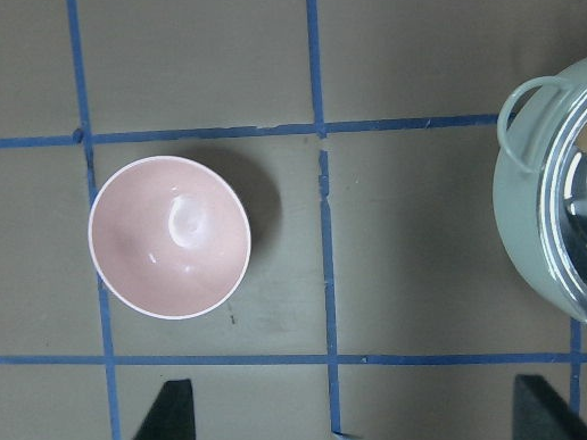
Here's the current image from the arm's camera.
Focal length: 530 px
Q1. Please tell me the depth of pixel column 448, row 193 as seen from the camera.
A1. Looks like 52.0 centimetres.

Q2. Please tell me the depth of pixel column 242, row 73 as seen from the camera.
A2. Looks like 52.4 centimetres.

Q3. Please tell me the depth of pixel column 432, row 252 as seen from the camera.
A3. Looks like 53.1 centimetres.

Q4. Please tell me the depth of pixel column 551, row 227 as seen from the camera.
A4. Looks like 33.6 centimetres.

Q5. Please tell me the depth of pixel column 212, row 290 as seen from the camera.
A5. Looks like 51.2 centimetres.

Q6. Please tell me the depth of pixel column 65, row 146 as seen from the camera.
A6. Looks like 55.9 centimetres.

